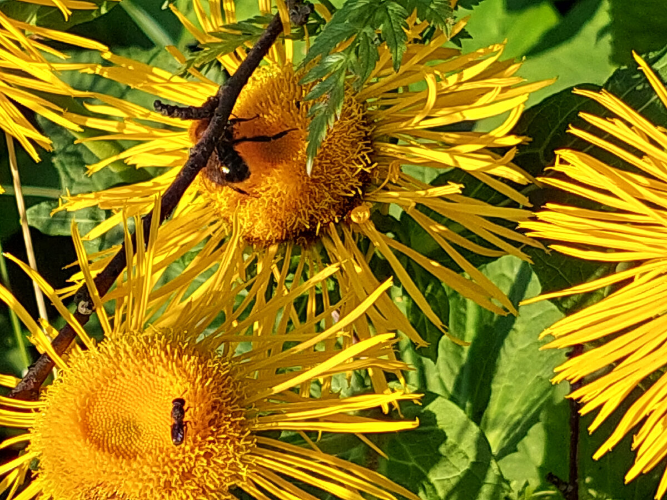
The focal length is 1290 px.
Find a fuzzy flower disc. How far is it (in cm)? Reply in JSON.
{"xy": [285, 162], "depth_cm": 31.4}
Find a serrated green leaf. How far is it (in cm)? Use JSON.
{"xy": [324, 114], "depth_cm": 28.1}
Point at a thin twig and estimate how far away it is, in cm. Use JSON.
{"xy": [167, 205], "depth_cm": 30.6}
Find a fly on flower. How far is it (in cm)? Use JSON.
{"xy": [178, 420], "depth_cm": 28.6}
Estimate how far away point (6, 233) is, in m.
0.441
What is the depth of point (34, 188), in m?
0.432
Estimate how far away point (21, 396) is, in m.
0.316
